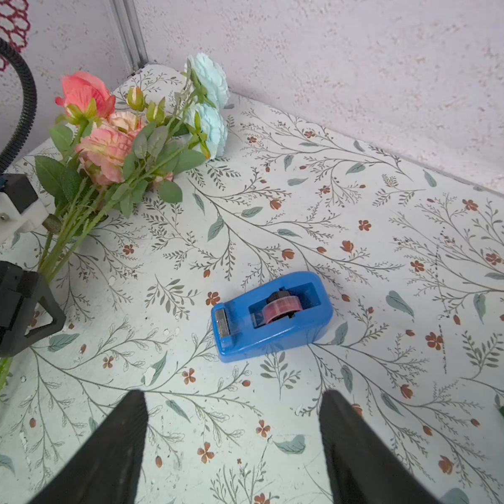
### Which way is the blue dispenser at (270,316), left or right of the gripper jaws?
Pretty sure it's right.

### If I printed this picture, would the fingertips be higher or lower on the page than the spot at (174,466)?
In the picture, the fingertips appear higher than the spot at (174,466).

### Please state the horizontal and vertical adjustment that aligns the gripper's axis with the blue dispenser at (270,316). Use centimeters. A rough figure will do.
Move 3 cm to the right and 8 cm down.

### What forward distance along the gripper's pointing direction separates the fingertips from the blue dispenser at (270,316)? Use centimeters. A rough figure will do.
About 15 cm, forward only.

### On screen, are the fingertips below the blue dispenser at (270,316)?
Yes.

